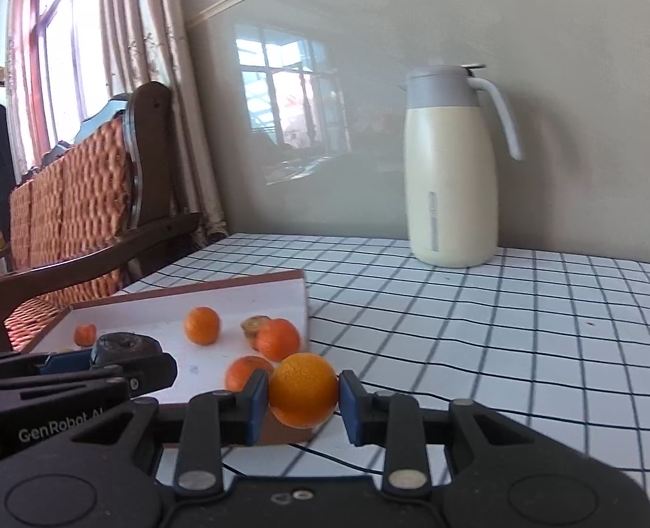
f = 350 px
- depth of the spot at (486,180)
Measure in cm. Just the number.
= 43.2
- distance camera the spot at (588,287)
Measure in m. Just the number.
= 0.362
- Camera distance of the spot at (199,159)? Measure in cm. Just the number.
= 77.9
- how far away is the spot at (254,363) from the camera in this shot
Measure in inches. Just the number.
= 10.2
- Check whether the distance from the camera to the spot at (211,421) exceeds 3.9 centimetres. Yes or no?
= Yes
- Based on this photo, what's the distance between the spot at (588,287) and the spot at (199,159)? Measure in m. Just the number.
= 0.798
